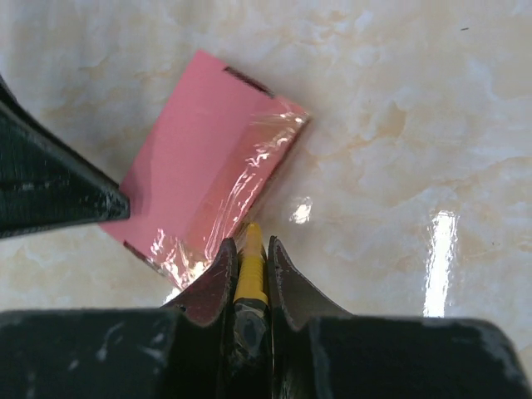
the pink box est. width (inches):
3.0
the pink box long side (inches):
4.9
